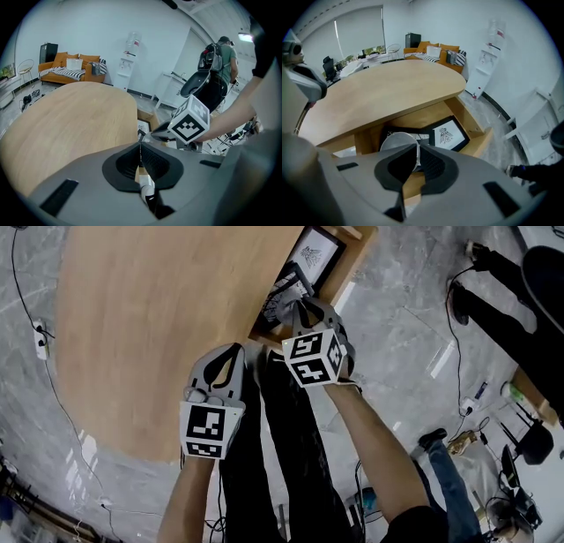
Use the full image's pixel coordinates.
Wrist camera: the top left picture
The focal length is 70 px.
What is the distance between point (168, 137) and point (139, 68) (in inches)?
63.04

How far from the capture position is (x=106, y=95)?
34.1 cm

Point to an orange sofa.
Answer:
[62, 78]

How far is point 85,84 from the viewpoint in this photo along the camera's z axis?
1.189 feet

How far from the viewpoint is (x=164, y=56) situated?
4.090 feet

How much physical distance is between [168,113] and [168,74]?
0.860 metres

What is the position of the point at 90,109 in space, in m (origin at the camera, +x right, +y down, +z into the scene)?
(-0.187, -0.008, 0.220)

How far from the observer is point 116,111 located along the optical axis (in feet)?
0.864

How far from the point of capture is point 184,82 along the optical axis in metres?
1.161

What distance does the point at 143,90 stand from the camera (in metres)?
1.707

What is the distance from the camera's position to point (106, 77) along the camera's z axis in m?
1.378

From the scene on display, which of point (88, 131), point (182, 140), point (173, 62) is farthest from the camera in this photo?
point (173, 62)

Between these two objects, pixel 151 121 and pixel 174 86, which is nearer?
pixel 151 121

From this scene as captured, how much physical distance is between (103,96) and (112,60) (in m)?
1.419

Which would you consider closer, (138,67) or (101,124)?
(101,124)

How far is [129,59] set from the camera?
1005 mm

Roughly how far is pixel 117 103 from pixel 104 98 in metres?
0.071

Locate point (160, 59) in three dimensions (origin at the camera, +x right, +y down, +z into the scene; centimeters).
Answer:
(46.4, -120.7, 129.3)
